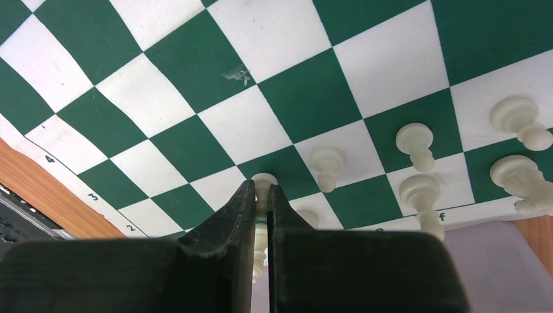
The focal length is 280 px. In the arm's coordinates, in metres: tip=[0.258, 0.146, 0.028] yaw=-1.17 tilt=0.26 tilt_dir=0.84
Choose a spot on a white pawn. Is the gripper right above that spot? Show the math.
White pawn: pixel (513, 114)
Where the gripper would land: (266, 171)
Offset right in the image ~ 0.105 m
Offset up in the image ~ 0.048 m
Image right, in the arm's axes = (cos(yaw), sin(yaw)) = (cos(-1.17), sin(-1.17)) = (0.390, -0.921)
Image up, in the arm's axes = (-sin(yaw), cos(yaw)) = (0.921, 0.390)
Move = offset right * image right + offset up * image up = 0.105 * (0.390, -0.921) + 0.048 * (0.921, 0.390) = (0.085, -0.078) m
New position = tip + move = (0.258, 0.146) + (0.085, -0.078) = (0.343, 0.068) m
Length of the move = sqrt(0.085**2 + (-0.078)**2) = 0.115 m
Lined up (within 0.02 m)? 0.115 >= 0.02, so no
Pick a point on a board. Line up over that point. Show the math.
Board: pixel (171, 97)
Where the gripper would land: (266, 171)
Offset right in the image ~ -0.046 m
Offset up in the image ~ 0.045 m
Image right, in the arm's axes = (cos(yaw), sin(yaw)) = (cos(-1.17), sin(-1.17)) = (0.390, -0.921)
Image up, in the arm's axes = (-sin(yaw), cos(yaw)) = (0.921, 0.390)
Move = offset right * image right + offset up * image up = -0.046 * (0.390, -0.921) + 0.045 * (0.921, 0.390) = (0.024, 0.060) m
New position = tip + move = (0.258, 0.146) + (0.024, 0.060) = (0.282, 0.206) m
Length of the move = sqrt(0.024**2 + 0.060**2) = 0.065 m
Lined up already (within 0.02 m)? 0.065 >= 0.02, so no
